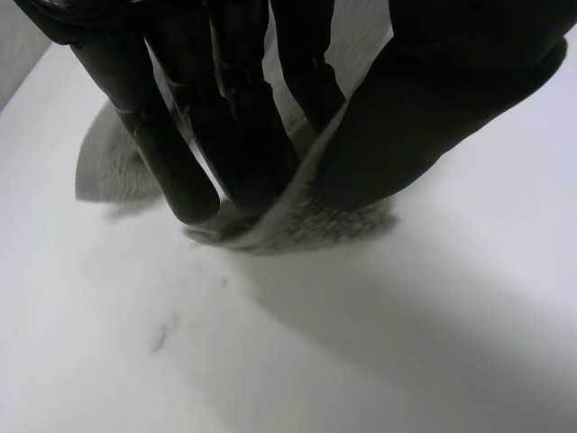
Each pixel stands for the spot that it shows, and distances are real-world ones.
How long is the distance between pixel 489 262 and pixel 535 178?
0.137 ft

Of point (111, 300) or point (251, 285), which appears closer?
point (251, 285)

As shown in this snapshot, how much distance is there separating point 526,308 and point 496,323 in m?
0.012

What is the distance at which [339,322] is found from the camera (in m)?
0.166

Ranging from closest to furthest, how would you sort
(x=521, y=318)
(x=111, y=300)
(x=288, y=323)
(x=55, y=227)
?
(x=521, y=318) < (x=288, y=323) < (x=111, y=300) < (x=55, y=227)

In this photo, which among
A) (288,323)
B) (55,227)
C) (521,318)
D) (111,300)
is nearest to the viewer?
(521,318)

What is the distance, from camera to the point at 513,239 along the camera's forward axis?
5.73 inches

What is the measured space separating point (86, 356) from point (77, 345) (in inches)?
0.62

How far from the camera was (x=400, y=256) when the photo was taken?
0.539 ft

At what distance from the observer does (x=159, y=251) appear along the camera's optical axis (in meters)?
0.244

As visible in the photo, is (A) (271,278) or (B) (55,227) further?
(B) (55,227)

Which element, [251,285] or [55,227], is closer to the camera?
[251,285]

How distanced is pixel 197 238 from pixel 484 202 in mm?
164

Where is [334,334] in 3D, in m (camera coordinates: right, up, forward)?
(0.021, -0.054, 0.165)

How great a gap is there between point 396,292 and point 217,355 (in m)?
0.100

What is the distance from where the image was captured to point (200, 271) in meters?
0.217

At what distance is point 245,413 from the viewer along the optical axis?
17.1cm

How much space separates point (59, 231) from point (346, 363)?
0.981 ft

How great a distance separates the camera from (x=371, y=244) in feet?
0.568

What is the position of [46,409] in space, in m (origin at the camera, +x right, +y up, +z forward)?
(-0.164, -0.128, 0.237)

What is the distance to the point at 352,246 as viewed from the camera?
0.177m

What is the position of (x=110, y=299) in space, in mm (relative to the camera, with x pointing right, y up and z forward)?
(-127, -57, 250)

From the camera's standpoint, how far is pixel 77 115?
0.423 metres
